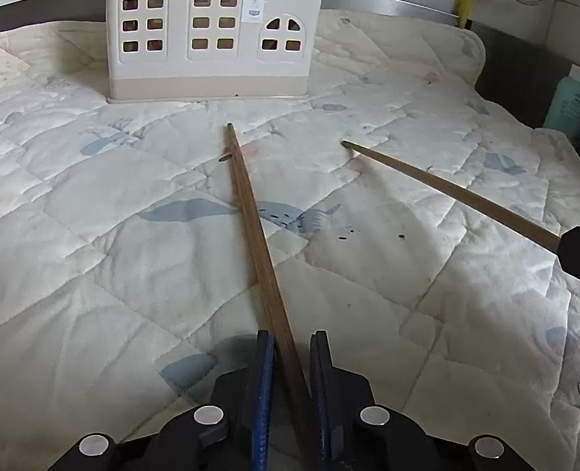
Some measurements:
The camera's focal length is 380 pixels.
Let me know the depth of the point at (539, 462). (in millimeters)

92 mm

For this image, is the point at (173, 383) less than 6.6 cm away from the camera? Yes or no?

No

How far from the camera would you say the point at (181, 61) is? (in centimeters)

29.2 cm

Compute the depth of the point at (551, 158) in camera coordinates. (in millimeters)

319 mm

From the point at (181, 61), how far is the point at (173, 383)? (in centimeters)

27.5 cm

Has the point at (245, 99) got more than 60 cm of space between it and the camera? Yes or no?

No

